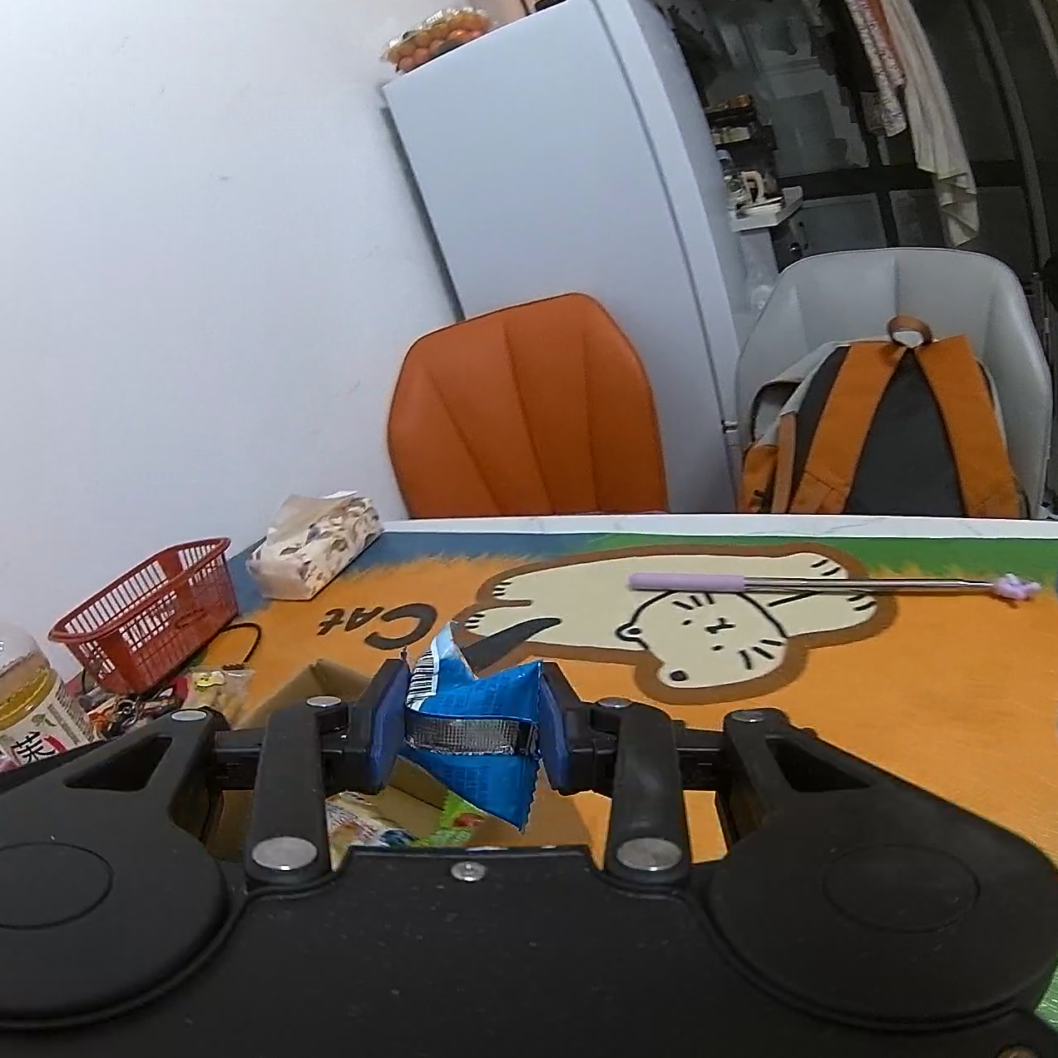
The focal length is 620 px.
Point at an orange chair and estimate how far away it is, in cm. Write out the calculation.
Location: (526, 410)
Edge pixels: (389, 409), (654, 402)
Size in pixels = √((654 − 389)² + (409 − 402)²) = 265 px
Real size ≈ 46.8 cm
Distance from the camera = focal length × real size ÷ size in pixels = 620 × 46.8 ÷ 265 = 109.5 cm
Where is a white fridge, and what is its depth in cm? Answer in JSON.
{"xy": [574, 160], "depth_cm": 95.0}
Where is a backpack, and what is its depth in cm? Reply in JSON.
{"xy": [891, 426], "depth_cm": 59.8}
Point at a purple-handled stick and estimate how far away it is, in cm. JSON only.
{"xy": [816, 585], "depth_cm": 38.9}
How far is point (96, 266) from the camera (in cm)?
68.6
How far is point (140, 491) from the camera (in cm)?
76.4
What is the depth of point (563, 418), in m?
1.085
